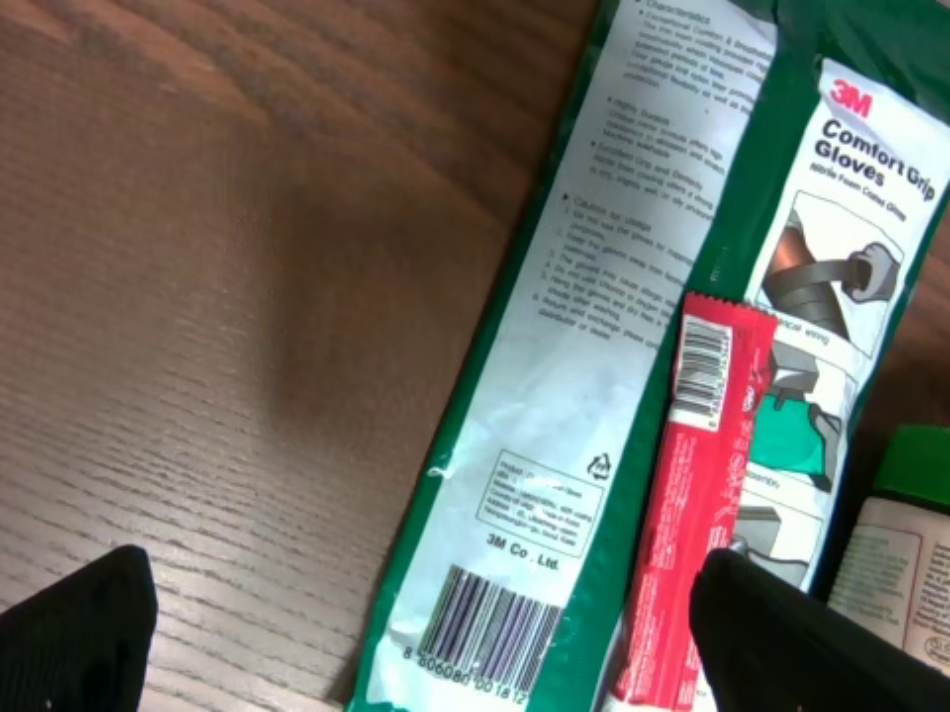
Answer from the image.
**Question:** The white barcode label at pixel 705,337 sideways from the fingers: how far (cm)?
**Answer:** Right by 8.7 centimeters.

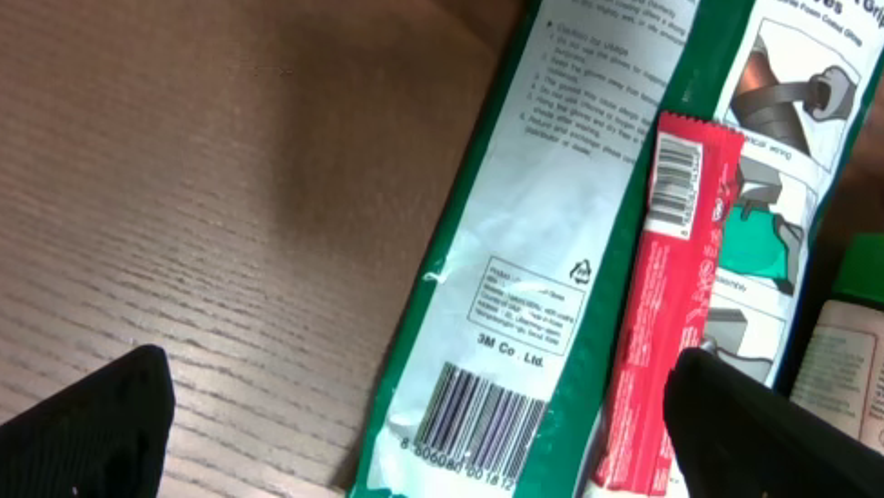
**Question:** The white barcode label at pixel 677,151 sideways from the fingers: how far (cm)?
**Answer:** Right by 8.7 centimeters.

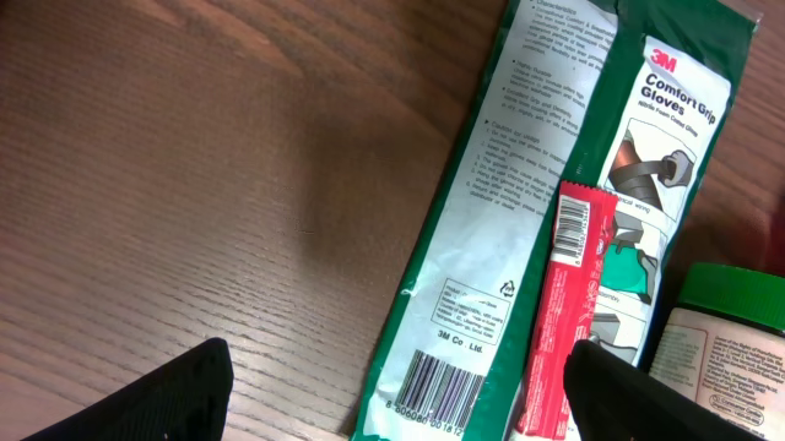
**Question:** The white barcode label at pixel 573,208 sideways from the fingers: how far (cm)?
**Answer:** Right by 8.7 centimeters.

